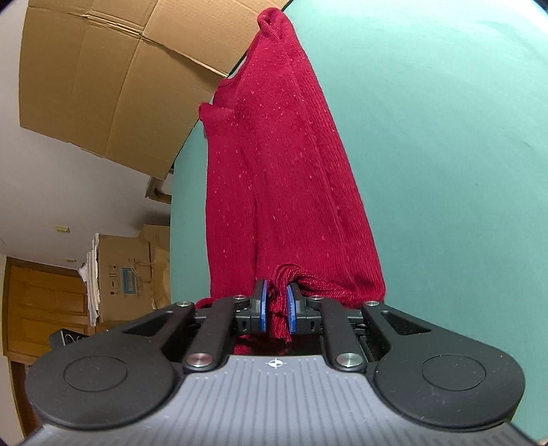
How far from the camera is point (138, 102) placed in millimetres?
469

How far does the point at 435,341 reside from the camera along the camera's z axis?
6.2cm

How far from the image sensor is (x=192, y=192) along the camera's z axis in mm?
481

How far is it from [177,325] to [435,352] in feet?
0.264

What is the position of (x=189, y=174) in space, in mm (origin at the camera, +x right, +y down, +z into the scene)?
(-189, -117, 513)

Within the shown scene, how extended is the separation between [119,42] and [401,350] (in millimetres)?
615

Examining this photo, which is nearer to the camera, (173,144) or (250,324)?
(250,324)

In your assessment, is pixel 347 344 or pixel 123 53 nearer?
pixel 347 344

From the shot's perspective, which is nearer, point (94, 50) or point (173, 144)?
point (94, 50)

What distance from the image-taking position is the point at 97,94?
0.428 meters

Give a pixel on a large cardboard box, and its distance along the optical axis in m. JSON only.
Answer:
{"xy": [103, 75], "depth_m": 0.392}

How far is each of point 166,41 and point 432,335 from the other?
56.1cm

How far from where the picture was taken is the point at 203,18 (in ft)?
1.088

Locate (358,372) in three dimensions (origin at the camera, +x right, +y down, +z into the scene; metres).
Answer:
(0.020, 0.037, 0.056)

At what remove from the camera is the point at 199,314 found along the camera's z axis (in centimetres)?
8.9

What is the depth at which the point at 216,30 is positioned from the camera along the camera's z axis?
35.4 cm

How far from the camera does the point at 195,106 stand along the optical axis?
495mm

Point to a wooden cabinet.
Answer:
(41, 309)
